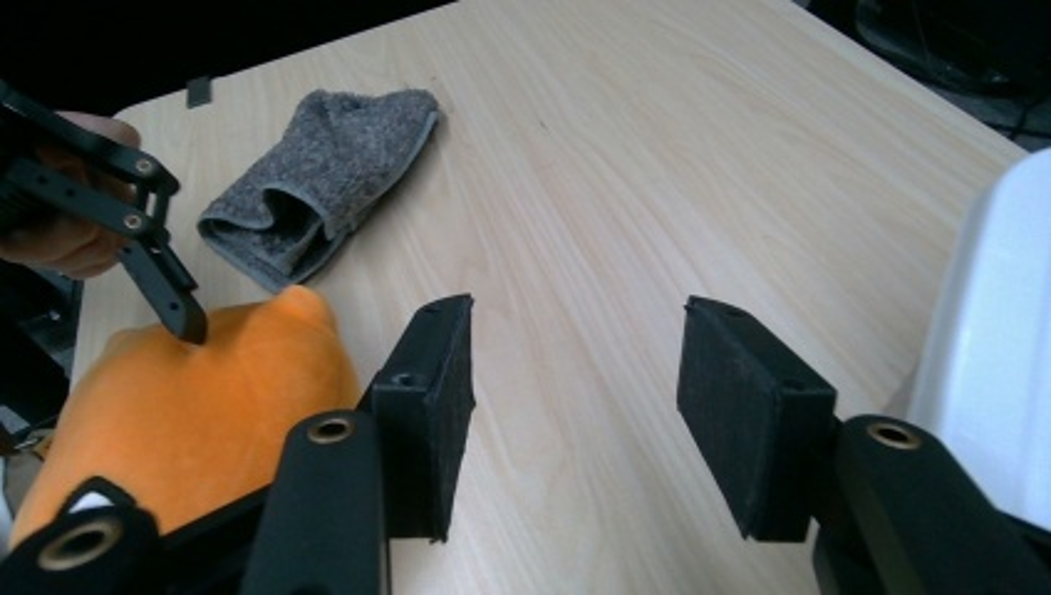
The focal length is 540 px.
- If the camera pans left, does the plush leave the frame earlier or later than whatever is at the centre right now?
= later
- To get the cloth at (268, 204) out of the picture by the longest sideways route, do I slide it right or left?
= right
